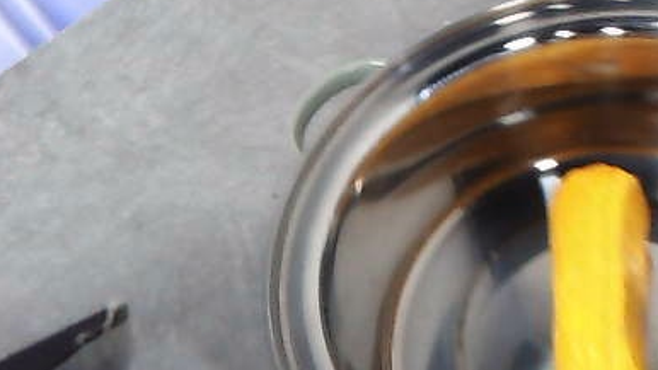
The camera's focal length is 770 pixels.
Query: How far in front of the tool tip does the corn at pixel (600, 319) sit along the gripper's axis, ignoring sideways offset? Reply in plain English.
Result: Measured along the approach axis, the fingertips are short of the corn at pixel (600, 319) by 5.6 inches.
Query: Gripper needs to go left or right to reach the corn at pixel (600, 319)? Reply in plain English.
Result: With the gripper as reference, the corn at pixel (600, 319) sits to the right.
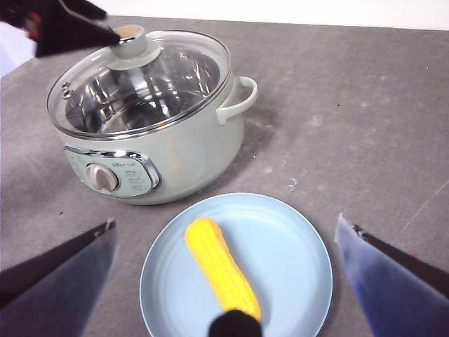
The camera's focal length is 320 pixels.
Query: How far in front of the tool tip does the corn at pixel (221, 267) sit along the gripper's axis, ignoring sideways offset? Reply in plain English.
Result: Measured along the approach axis, the fingertips are short of the corn at pixel (221, 267) by 6.0 inches.
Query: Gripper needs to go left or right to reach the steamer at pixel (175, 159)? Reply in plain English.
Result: With the gripper as reference, the steamer at pixel (175, 159) sits to the left.
